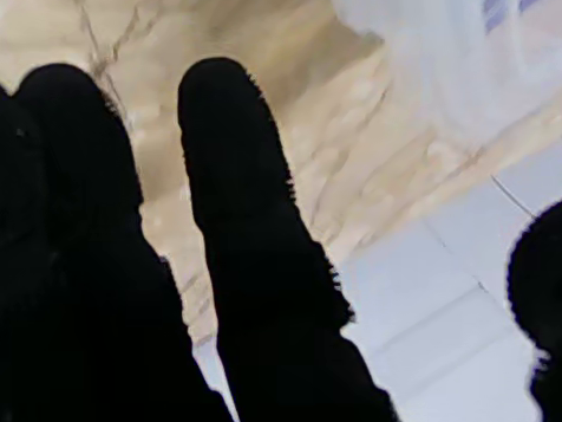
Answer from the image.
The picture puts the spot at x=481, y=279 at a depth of 38 centimeters.
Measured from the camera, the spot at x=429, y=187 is 34 centimeters away.
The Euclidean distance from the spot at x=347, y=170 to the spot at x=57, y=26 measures 16 centimeters.
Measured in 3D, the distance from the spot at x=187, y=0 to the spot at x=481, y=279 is 26 centimeters.
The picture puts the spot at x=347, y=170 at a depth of 29 centimeters.
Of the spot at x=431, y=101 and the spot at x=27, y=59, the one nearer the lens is the spot at x=27, y=59.
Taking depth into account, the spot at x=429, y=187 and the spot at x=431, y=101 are 7 centimeters apart.
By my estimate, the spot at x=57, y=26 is 17 centimeters from the camera.
